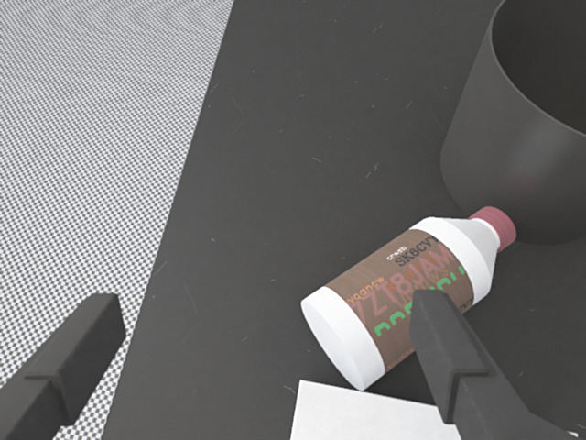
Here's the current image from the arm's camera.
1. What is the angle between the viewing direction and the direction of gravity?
28 deg
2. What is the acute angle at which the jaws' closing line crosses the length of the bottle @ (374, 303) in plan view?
34 deg
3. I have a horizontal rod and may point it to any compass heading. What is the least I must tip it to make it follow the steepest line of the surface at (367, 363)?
46 deg
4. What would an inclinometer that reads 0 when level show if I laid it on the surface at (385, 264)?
31 deg
